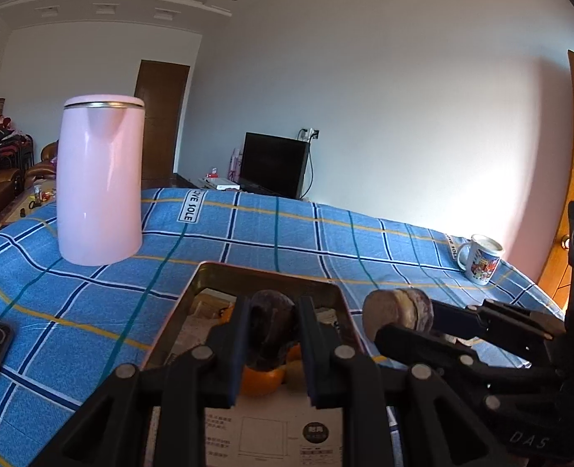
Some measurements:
- Distance from camera: which is greater, the pink kettle at <100, 184> or the mug at <482, 259>?
= mug
- Distance from camera: which is greater, the surface at <425, 89> or the surface at <388, 394>?
= surface at <425, 89>
- Distance from camera: which is greater, the surface at <249, 283> or the surface at <399, 340>?
= surface at <249, 283>
- Distance from camera: which is greater, the surface at <199, 246> or the surface at <240, 167>?
= surface at <240, 167>
- Could you estimate how far the surface at <123, 156> is from the camera? Use centimetres.
= 25.3
- Estimate, in the real 3D scene, the distance from the mug at <482, 259> to the pink kettle at <100, 184>. Use centimetres.
= 70.9
- What distance is there between the surface at <199, 246> and the surface at <399, 340>? Use centimetres.
= 32.6
- Please compute the straight-line distance between the surface at <123, 156> and the surface at <388, 394>. Use centimetres.
= 33.3
